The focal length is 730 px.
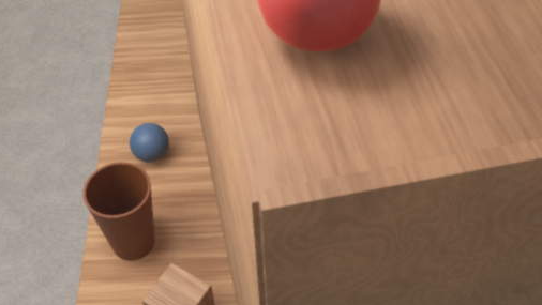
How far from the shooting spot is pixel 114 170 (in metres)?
0.820

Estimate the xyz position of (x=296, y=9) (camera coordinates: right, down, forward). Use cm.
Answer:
(1.2, -7.0, 35.5)

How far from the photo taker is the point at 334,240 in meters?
0.366

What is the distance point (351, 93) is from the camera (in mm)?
376

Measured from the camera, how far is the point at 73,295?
5.914ft

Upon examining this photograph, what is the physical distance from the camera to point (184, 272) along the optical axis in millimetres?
793

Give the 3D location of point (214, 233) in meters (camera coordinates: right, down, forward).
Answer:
(-0.068, 0.098, 0.884)

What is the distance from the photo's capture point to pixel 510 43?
1.296ft

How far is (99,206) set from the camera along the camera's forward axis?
2.722 ft

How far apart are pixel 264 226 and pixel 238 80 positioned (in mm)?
84

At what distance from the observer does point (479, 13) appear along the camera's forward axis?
41.0cm

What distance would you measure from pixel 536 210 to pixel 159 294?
1.582ft
